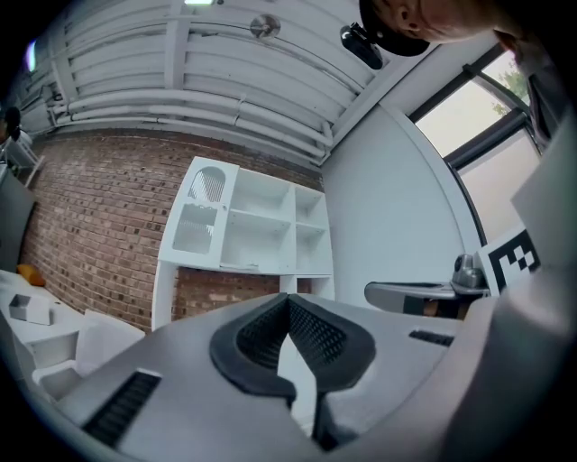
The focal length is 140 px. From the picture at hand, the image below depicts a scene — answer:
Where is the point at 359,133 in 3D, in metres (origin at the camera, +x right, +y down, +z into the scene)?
(0.779, -1.026, 1.198)

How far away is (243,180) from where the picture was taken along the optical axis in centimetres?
91.9

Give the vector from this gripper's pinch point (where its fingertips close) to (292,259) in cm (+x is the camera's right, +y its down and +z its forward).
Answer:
(2.3, 12.8, 67.4)

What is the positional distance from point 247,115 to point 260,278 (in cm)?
146.3

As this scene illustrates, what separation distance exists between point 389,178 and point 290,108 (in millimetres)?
1267

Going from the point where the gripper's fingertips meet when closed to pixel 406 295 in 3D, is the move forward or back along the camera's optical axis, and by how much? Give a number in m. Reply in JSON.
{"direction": "back", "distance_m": 0.018}

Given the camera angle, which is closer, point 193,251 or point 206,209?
point 193,251

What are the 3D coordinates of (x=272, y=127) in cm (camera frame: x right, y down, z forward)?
(-14.7, -102.4, 119.1)

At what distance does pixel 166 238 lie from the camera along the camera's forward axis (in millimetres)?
511

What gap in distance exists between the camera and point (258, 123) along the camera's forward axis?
1.134 m

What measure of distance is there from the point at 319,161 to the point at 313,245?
1.050 metres

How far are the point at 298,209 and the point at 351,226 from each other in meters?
0.508

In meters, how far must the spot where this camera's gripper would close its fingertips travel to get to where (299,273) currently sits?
0.688

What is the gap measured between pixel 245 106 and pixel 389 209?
56.26 inches

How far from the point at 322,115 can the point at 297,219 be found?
4.290ft

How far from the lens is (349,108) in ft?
3.801

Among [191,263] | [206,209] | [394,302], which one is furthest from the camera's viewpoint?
[206,209]

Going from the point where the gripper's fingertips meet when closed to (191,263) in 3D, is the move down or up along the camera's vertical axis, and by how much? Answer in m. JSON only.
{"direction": "down", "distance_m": 0.103}

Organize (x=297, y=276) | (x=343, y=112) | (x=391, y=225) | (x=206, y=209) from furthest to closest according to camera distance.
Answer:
1. (x=343, y=112)
2. (x=391, y=225)
3. (x=297, y=276)
4. (x=206, y=209)

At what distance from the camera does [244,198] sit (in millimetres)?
1019

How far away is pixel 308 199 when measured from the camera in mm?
1145

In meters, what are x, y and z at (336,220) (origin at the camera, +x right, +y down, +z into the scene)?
(0.516, -0.083, 1.370)

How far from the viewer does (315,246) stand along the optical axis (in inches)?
41.74

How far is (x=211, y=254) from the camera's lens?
0.583m

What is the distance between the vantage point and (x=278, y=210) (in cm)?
112.3

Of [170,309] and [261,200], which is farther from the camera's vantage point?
[261,200]

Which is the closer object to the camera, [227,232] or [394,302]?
[394,302]
